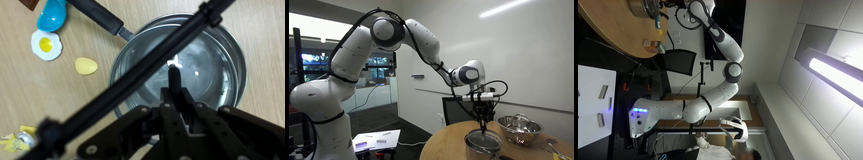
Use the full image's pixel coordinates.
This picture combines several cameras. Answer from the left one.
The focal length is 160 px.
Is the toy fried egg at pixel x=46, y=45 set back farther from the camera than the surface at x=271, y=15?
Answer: yes
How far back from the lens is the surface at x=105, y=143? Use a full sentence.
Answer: The surface at x=105, y=143 lies at roughly 3.4 inches from the camera.
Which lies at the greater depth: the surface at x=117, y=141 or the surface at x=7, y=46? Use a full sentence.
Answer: When the surface at x=117, y=141 and the surface at x=7, y=46 are compared by camera distance, the farther is the surface at x=7, y=46.
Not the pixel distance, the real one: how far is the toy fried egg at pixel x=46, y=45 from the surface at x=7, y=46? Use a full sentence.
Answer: The actual distance between the toy fried egg at pixel x=46, y=45 and the surface at x=7, y=46 is close to 3.9 inches.
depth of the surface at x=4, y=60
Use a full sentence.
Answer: From the lens, the surface at x=4, y=60 is about 14.6 inches away.
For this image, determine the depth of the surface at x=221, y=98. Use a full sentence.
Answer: The camera is separated from the surface at x=221, y=98 by 8.6 inches.
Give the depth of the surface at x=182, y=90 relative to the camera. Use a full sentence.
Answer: The scene depth at the surface at x=182, y=90 is 6.3 inches.
